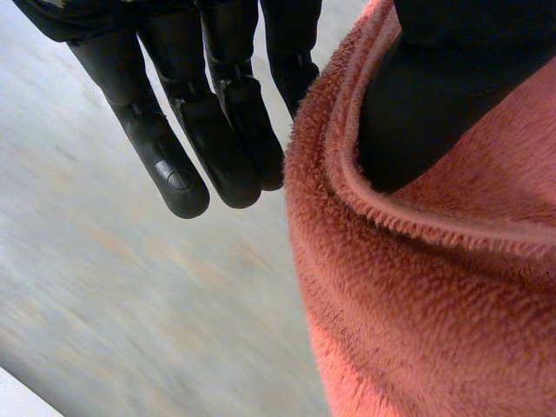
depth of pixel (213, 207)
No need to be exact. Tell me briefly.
From the viewpoint of this photo, pixel (213, 207) is 52cm away.
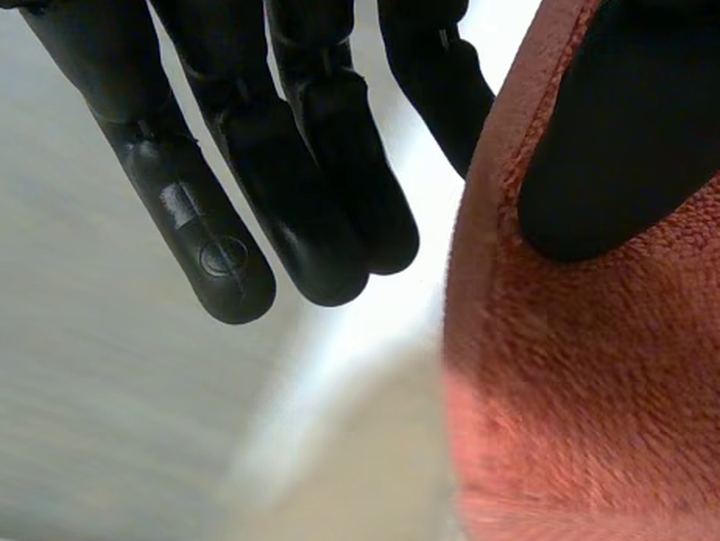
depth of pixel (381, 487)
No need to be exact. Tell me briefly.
From the viewpoint of this photo, pixel (381, 487) is 35cm away.
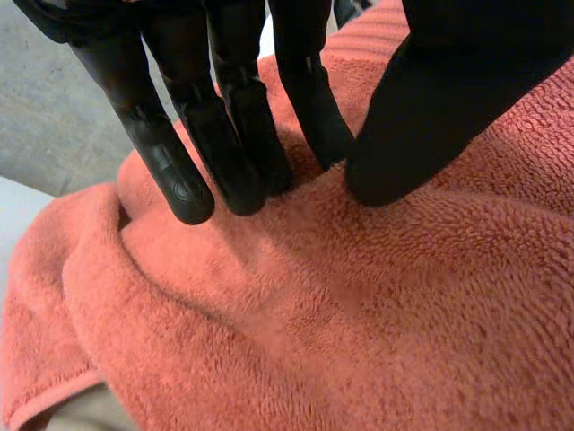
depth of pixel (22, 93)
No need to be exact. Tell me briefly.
From the viewpoint of this photo, pixel (22, 93) is 46cm away.
